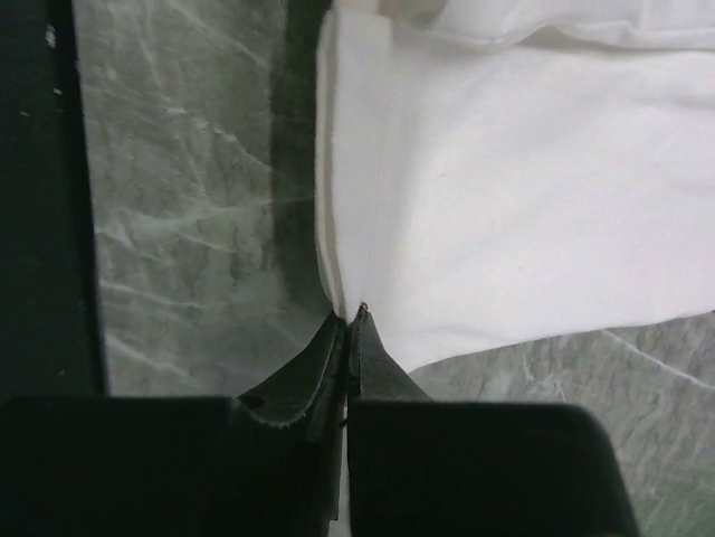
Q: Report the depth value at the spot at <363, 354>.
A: around 0.102 metres
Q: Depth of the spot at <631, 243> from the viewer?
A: around 0.203 metres
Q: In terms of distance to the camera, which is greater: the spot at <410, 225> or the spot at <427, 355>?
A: the spot at <427, 355>
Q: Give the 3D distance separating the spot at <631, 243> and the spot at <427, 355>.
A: around 0.109 metres
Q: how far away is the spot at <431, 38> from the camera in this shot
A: around 0.137 metres
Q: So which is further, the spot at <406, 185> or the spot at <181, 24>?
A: the spot at <406, 185>
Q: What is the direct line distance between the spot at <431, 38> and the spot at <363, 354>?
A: around 0.100 metres
